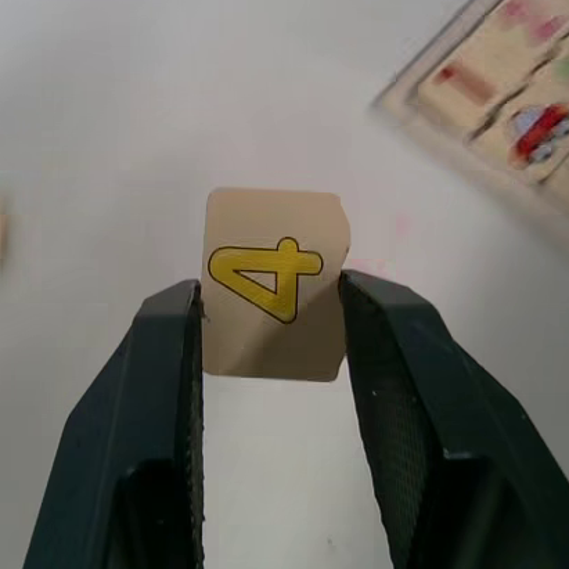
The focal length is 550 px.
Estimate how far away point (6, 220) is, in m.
0.220
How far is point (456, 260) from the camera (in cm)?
18.9
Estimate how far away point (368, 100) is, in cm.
21.2
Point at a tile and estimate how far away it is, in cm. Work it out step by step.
Position in the image: (540, 125)
Edges: (503, 105), (564, 157)
Apparent span = √((564 - 503)² + (157 - 105)²) = 80 px
True span ≈ 2.8 cm
Distance = focal length · true span / apparent span = 550 · 2.8 / 80 = 19.2 cm
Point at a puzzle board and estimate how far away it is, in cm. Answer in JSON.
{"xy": [533, 92], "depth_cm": 19.7}
